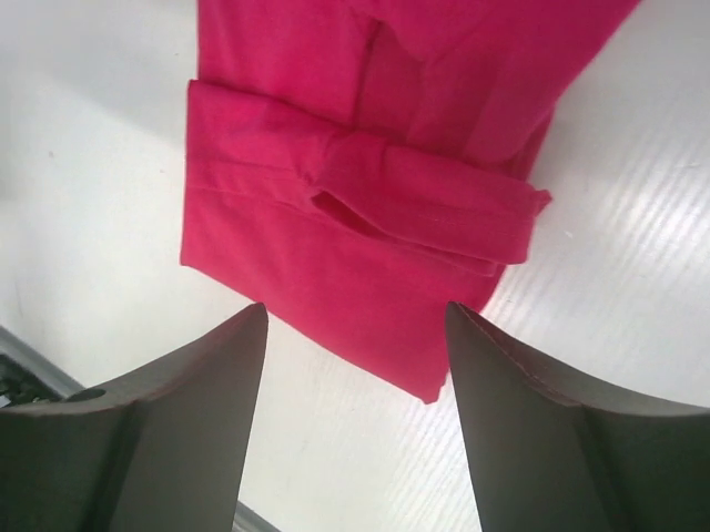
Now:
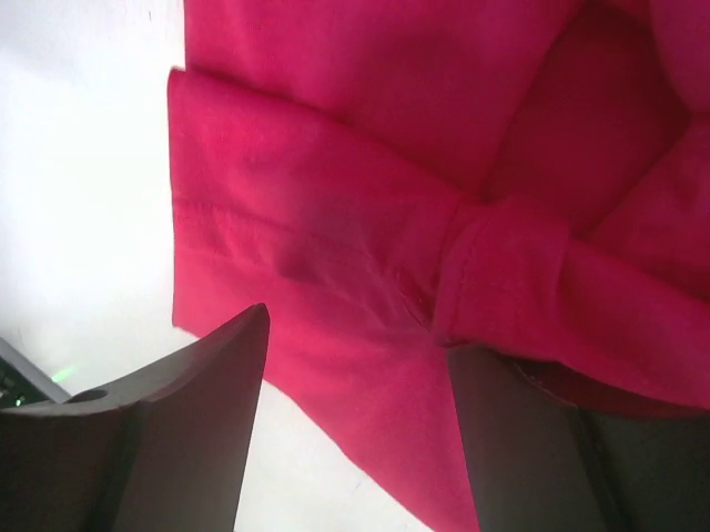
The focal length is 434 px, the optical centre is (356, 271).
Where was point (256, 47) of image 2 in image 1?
[238, 60]
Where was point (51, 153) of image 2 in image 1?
[100, 155]
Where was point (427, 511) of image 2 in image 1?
[351, 337]
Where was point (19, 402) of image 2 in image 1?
[33, 402]
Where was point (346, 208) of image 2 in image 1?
[287, 135]
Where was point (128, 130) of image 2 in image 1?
[158, 126]
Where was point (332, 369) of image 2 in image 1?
[288, 257]
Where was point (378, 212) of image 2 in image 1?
[302, 132]
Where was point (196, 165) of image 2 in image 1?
[203, 133]
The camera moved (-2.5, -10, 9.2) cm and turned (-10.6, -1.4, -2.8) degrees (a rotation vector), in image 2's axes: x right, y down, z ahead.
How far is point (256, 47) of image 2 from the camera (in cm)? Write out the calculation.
Same point in image 1: (238, 60)
Lens distortion: small
Without the rotation = (238, 60) rotated by (10.6, 1.4, 2.8) degrees = (250, -55)
Disparity in y = -55 - 47 = -102 px
Pixels from centre = -55 - 271 = -326 px
Depth = (focal length × move down - pixels from centre × move ahead) / disparity = (434 × (-10) - (-326) × 9.2) / (-102) = (-4340 - (-2999.2)) / (-102) = -1340.8 / (-102) = 13.1 cm
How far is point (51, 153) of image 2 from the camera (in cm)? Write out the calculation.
Same point in image 1: (100, 155)
Lens distortion: small
Without the rotation = (100, 155) rotated by (10.6, 1.4, 2.8) degrees = (104, 53)
Disparity in y = 53 - 153 = -100 px
Pixels from centre = 53 - 271 = -218 px
Depth = (focal length × move down - pixels from centre × move ahead) / disparity = (434 × (-10) - (-218) × 9.2) / (-100) = (-4340 - (-2005.6)) / (-100) = -2334.4 / (-100) = 23.3 cm
